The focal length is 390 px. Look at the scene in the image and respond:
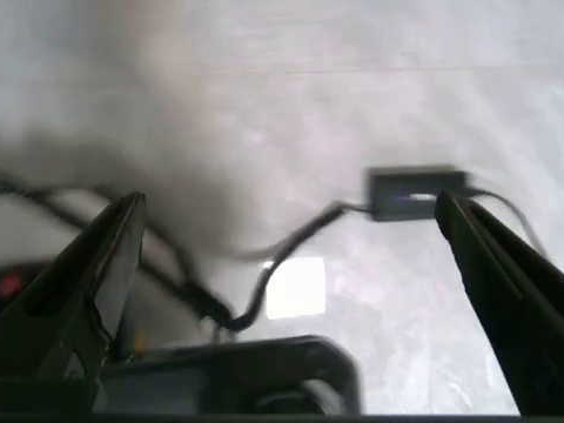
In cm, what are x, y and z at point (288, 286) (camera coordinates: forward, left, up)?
(76.1, -1.2, -14.7)

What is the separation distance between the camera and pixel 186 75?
709mm

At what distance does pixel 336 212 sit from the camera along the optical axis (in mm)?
758

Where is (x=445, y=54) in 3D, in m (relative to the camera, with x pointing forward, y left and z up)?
(0.780, -0.327, 0.314)

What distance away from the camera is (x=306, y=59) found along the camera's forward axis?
73.6 centimetres

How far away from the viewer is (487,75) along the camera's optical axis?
78.7 cm

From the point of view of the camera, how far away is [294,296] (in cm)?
76.4

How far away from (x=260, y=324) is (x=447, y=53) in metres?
0.656

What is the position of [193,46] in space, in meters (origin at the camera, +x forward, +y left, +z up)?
(0.706, 0.165, 0.307)

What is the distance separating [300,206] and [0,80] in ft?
1.972

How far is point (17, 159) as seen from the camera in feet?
2.270

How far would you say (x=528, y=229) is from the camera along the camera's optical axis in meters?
0.811

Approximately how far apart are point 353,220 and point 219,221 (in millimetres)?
260

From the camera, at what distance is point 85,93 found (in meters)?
0.693

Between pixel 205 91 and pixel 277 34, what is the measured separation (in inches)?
6.88

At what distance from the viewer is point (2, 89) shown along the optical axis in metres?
0.681

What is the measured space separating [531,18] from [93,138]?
2.931 feet

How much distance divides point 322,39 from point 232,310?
0.554 metres
